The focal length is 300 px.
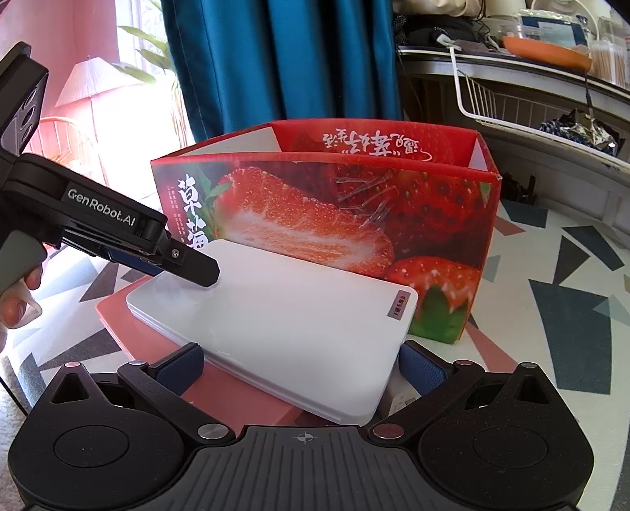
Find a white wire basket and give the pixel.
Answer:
(516, 110)

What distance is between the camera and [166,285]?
0.576 ft

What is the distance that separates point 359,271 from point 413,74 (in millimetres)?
443

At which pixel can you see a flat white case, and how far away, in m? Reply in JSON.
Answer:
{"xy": [275, 325], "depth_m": 0.146}

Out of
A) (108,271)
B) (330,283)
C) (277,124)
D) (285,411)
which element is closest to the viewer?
(285,411)

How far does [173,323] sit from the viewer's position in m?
0.147

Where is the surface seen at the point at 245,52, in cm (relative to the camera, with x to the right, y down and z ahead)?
(-11.9, -37.0, 43.9)

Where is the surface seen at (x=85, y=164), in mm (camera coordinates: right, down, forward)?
(-669, -283, 657)

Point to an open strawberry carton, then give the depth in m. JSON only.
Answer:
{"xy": [335, 217], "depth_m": 0.196}

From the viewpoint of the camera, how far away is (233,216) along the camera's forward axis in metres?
0.240

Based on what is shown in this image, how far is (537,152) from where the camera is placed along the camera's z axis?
701 millimetres

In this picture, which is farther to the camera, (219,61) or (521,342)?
(219,61)

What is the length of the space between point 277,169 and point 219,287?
0.288ft

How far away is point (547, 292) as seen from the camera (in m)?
0.237

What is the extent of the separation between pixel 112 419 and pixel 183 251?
11.7 cm

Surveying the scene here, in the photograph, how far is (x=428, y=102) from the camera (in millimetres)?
749

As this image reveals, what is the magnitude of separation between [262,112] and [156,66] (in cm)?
52.9

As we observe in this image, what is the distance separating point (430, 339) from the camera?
20.9 cm

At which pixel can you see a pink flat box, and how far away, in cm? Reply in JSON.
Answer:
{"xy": [236, 398], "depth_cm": 12.0}

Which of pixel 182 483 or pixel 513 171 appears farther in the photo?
pixel 513 171

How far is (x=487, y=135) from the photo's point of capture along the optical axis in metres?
0.803
